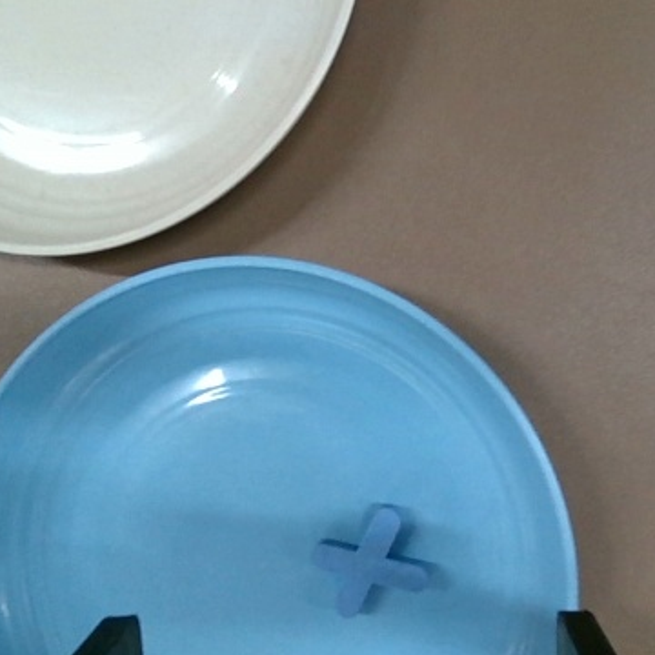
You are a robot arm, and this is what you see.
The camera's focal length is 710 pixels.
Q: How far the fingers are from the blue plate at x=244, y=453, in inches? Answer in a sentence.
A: From the fingertips, the distance to the blue plate at x=244, y=453 comes to 3.4 in.
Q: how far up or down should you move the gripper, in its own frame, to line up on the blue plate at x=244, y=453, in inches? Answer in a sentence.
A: In the gripper's frame, the vertical correction needed to align with the blue plate at x=244, y=453 is 0.9 in up.
